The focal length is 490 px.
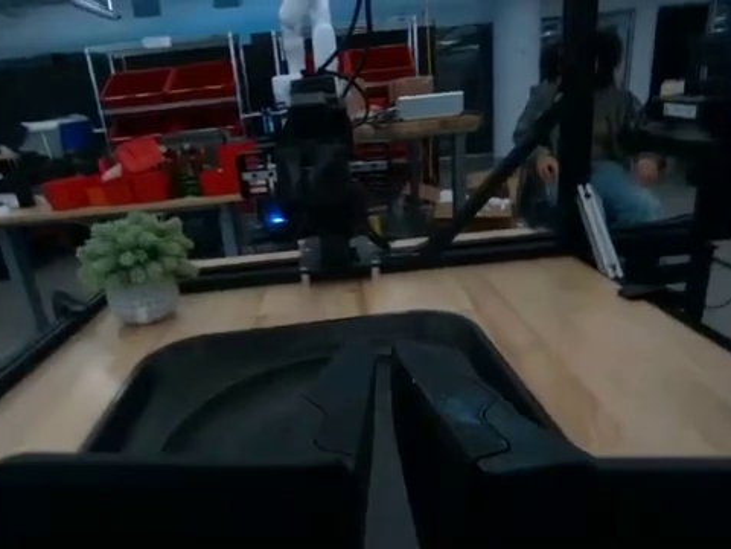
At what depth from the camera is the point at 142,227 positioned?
63.2cm

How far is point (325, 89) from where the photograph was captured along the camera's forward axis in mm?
611

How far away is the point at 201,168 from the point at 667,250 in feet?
6.501

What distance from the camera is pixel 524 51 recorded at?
4.734m

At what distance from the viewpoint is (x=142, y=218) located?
2.105ft

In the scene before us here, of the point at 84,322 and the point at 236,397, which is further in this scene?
the point at 84,322

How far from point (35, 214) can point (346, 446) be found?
9.001ft

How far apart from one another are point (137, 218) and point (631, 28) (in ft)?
17.948

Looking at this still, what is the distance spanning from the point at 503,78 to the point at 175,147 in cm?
359.8

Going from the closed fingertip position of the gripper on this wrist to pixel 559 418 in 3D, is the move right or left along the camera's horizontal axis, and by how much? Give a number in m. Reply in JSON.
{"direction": "right", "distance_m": 0.151}

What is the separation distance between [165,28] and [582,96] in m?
4.762

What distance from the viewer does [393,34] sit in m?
4.441

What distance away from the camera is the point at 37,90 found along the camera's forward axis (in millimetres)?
4401

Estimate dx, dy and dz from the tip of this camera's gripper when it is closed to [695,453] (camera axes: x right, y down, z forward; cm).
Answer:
(22.6, 10.6, 24.3)

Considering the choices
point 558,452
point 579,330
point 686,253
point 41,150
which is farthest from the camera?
point 41,150

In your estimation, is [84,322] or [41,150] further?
[41,150]

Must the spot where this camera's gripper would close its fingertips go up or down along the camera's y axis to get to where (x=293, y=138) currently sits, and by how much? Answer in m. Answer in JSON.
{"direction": "up", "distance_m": 0.183}

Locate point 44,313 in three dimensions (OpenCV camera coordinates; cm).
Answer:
(-201.7, 24.5, 300.1)

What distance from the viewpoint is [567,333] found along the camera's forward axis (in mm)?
538

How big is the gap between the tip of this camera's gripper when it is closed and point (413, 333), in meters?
0.447

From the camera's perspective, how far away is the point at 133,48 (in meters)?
4.439

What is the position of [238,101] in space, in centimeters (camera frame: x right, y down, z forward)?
(-109.5, -148.4, 420.1)

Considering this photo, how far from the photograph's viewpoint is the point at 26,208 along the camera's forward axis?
242.8cm

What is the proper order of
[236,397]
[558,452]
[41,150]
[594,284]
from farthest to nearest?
1. [41,150]
2. [594,284]
3. [236,397]
4. [558,452]

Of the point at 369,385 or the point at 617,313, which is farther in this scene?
the point at 617,313

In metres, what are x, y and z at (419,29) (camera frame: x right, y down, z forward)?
(0.487, -2.215, 4.495)

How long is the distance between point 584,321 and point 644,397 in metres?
0.154
